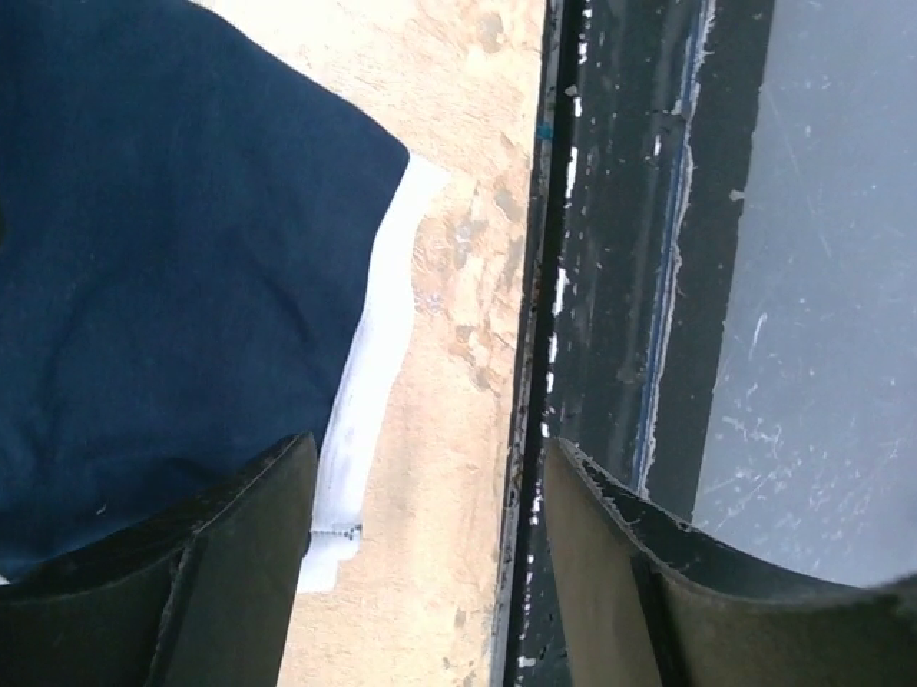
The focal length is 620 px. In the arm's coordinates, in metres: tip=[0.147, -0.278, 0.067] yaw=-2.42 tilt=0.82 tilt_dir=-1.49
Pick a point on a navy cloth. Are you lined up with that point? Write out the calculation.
Navy cloth: pixel (78, 382)
Spot straight below the gripper: (345, 395)
Error right in the image ≈ -0.069 m
Error up in the image ≈ 0.014 m
Image right, in the arm's axes = (cos(yaw), sin(yaw)) = (cos(-2.42), sin(-2.42)) = (-0.751, -0.661)
Image up, in the arm's axes = (-sin(yaw), cos(yaw)) = (0.661, -0.751)
Move = error right × image right + error up × image up = -0.069 × (-0.751, -0.661) + 0.014 × (0.661, -0.751) = (0.061, 0.035) m
Target = tip + move = (0.147, -0.278) + (0.061, 0.035) = (0.208, -0.243) m
Distance to move = √(0.061² + 0.035²) = 0.070 m
Lined up (within 0.02 m)? 0.070 ≥ 0.02, so no
